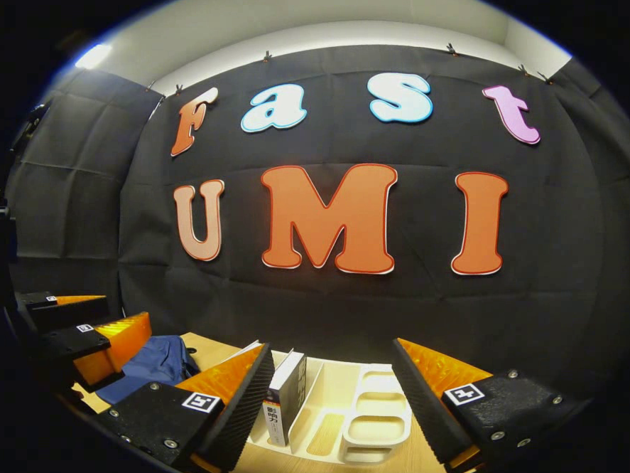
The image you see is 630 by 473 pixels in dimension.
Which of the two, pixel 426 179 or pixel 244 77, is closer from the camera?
pixel 426 179

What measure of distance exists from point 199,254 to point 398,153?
29.30 inches

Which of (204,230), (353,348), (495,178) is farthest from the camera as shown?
(204,230)

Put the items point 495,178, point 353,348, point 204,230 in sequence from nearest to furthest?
point 495,178
point 353,348
point 204,230

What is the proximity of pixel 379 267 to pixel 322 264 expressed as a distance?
15.4 cm

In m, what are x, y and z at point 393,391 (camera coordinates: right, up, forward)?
(0.135, -0.306, 0.295)

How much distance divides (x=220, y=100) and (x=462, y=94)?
2.836ft

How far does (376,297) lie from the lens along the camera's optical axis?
23.15 inches

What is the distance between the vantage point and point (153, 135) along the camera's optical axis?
0.779m

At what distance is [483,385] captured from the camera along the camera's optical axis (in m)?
0.057

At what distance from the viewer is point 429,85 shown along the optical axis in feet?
1.605

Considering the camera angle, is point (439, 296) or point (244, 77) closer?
point (439, 296)

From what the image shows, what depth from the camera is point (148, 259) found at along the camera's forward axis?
30.77 inches

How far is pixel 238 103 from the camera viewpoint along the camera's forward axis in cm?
67.4

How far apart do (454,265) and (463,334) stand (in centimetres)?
26.3

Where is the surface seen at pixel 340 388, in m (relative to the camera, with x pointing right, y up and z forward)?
(0.054, -0.382, 0.404)

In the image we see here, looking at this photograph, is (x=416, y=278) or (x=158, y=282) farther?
(x=158, y=282)

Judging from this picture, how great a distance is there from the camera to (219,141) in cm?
70.0

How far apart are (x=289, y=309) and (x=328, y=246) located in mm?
257

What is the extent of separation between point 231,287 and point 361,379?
53.9cm

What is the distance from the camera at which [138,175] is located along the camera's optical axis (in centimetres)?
76.7

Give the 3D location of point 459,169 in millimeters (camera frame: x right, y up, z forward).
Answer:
(384, 207, 499)

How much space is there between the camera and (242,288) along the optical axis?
2.315 feet
